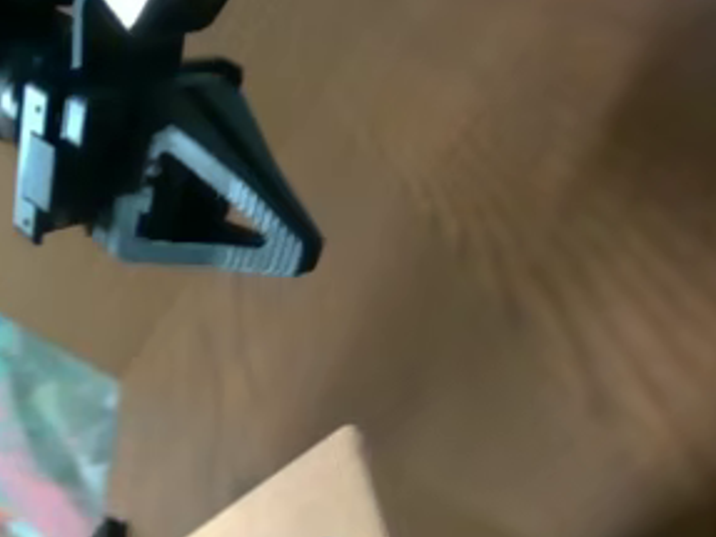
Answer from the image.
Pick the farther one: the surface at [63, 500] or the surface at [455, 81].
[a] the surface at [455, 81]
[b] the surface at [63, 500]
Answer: b
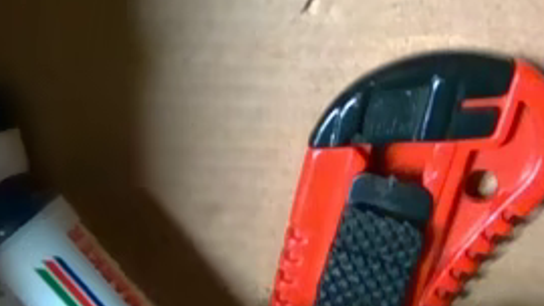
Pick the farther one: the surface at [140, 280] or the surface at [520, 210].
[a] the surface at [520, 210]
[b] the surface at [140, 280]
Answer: b
